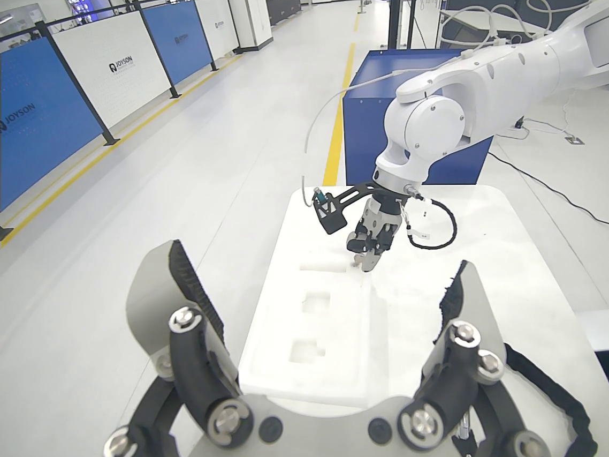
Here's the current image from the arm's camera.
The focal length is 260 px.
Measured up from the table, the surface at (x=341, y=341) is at 3.4 cm.
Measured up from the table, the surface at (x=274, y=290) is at 3.5 cm.
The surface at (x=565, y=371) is 0.0 cm above the table.
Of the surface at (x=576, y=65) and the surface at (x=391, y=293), the surface at (x=391, y=293) is lower.
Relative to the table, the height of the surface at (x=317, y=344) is 3.1 cm.
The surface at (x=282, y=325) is 3.2 cm above the table.
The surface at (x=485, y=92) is 33.8 cm above the table.
